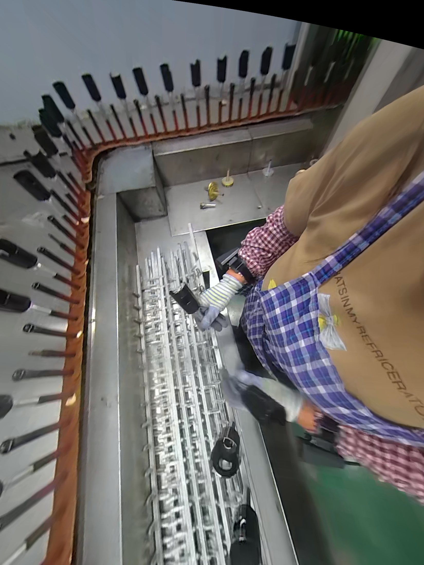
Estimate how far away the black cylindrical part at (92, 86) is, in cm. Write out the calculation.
Edges: (85, 73), (98, 102)
True size ≈ 12.4 cm
Size in pixels = √((98 - 85)² + (102 - 73)²) = 32 px
Focal length ≈ 180 px
Depth = focal length · true size / size in pixels = 180 · 12.4 / 32 = 69.8 cm
